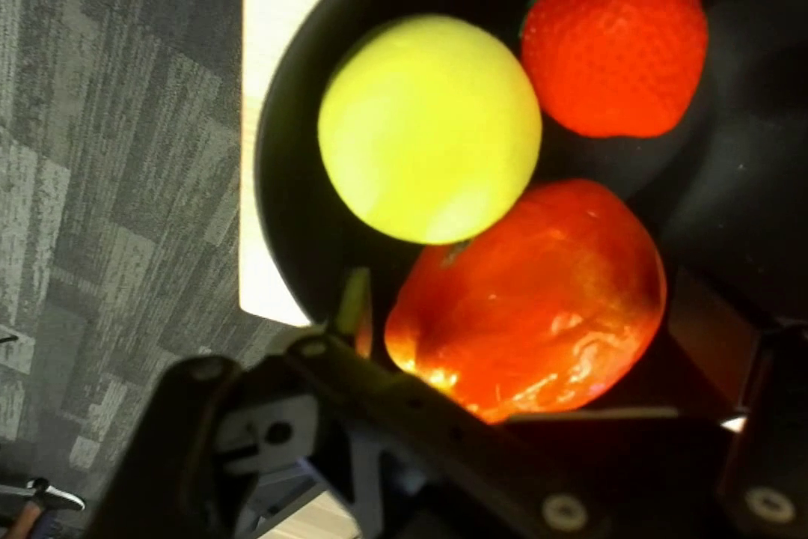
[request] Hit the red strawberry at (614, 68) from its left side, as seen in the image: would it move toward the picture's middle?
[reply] no
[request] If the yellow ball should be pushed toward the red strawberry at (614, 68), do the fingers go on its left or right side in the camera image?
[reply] left
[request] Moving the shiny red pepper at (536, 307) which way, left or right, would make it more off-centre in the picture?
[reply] right
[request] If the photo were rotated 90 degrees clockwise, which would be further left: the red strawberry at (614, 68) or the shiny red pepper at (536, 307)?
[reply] the shiny red pepper
